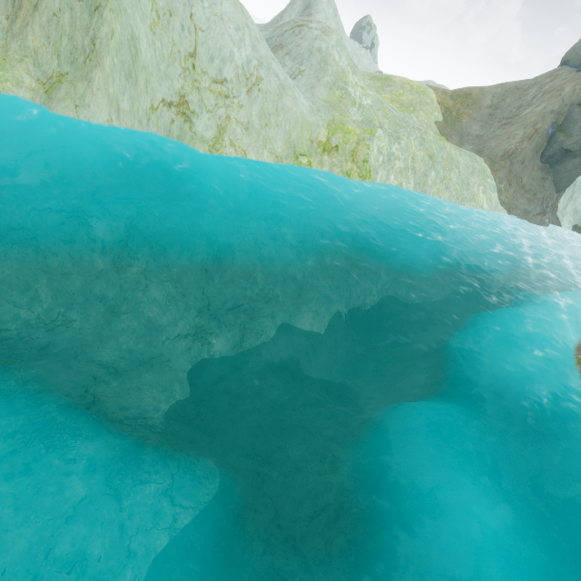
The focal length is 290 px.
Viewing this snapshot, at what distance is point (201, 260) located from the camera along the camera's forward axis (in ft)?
55.8

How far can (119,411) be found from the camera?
1134 cm

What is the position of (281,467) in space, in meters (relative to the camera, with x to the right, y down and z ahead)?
(-0.35, 7.21, 11.80)

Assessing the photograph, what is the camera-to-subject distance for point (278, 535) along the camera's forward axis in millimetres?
9391

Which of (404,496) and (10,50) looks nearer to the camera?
(404,496)

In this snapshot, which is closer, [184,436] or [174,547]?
[174,547]

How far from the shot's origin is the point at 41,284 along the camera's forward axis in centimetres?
1376

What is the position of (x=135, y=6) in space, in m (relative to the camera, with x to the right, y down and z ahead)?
(-7.98, -14.63, 14.98)

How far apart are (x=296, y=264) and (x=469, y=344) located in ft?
38.8

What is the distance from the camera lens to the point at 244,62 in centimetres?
1864

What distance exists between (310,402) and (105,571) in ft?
34.4

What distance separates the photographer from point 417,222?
26109 mm

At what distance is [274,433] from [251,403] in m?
1.88

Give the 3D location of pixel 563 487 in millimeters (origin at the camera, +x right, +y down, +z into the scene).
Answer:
(8826, 6359, 9398)

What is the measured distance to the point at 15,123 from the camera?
1524cm

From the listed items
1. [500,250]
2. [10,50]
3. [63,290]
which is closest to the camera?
[63,290]

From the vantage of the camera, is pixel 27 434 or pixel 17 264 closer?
pixel 27 434

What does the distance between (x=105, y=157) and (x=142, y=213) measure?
4.29 m

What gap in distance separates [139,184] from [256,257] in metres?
8.10

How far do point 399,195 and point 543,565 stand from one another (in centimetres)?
2443

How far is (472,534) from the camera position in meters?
8.21

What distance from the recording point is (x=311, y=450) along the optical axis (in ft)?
40.7

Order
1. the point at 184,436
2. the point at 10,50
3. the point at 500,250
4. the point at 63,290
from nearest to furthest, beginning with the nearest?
the point at 184,436
the point at 63,290
the point at 10,50
the point at 500,250
